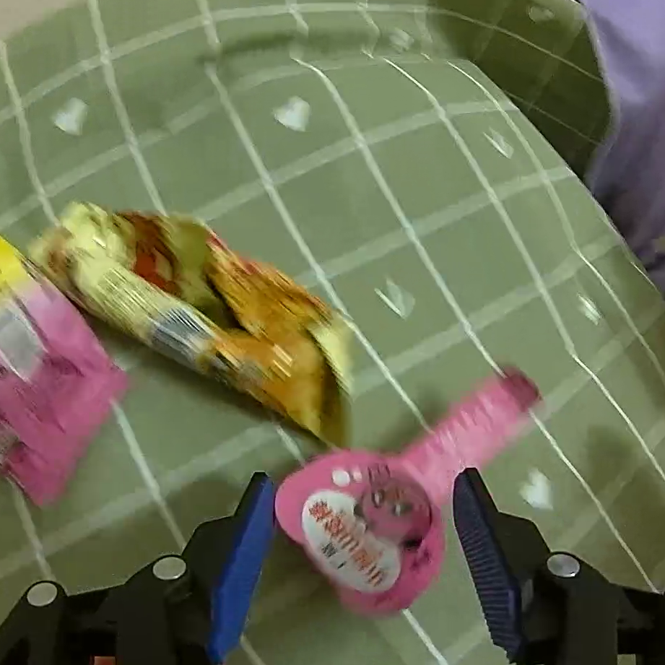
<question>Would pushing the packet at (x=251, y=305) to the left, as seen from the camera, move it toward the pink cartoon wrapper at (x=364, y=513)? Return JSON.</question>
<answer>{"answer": "no"}</answer>
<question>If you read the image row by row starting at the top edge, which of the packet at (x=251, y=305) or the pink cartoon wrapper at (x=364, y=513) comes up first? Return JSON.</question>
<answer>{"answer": "the packet"}</answer>
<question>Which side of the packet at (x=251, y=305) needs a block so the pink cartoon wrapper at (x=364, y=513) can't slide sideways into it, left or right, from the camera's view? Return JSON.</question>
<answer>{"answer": "right"}</answer>
